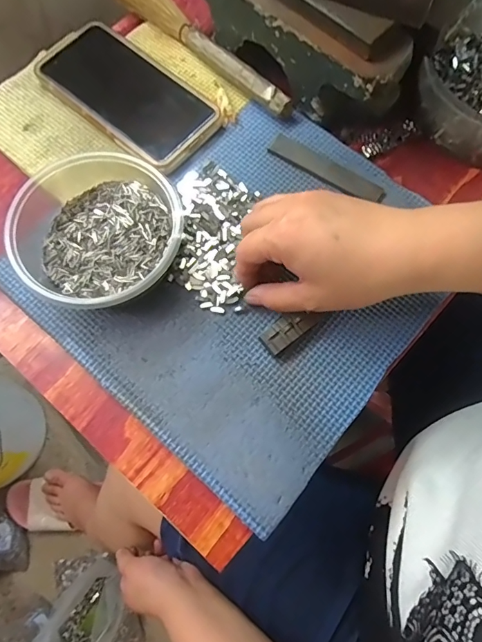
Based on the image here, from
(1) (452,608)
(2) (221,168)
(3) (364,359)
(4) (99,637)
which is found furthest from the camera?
(4) (99,637)

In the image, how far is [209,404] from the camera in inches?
11.83

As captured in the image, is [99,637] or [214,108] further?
[99,637]

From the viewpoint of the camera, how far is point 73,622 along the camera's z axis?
790mm

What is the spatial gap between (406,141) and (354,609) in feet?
1.351

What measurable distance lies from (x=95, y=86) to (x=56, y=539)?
0.853 metres

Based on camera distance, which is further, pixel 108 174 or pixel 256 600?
pixel 256 600

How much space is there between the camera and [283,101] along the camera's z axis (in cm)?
36.8

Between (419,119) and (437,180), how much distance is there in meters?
0.055

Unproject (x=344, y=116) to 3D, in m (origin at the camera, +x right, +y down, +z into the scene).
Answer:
(0.090, -0.176, 0.389)

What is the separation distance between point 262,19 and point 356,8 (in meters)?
0.071

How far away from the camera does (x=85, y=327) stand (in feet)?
1.062

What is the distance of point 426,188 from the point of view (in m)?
0.370

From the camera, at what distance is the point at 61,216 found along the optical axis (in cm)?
33.4

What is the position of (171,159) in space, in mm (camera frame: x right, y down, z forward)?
(-54, -127, 360)

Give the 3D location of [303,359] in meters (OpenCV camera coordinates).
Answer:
(0.045, 0.028, 0.308)

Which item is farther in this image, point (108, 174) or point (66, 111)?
point (66, 111)

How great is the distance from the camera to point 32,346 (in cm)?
33.0

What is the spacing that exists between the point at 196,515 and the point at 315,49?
0.339 metres

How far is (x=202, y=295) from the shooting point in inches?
12.79

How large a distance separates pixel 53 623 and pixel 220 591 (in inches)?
20.81

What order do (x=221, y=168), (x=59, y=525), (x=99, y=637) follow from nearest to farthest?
(x=221, y=168)
(x=99, y=637)
(x=59, y=525)

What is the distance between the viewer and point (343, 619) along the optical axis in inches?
14.17
